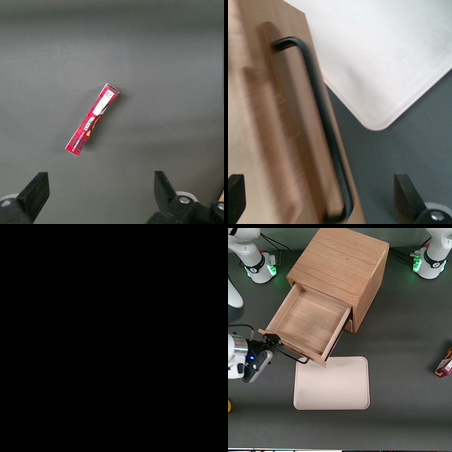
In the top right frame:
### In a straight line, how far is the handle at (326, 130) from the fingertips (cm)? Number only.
6

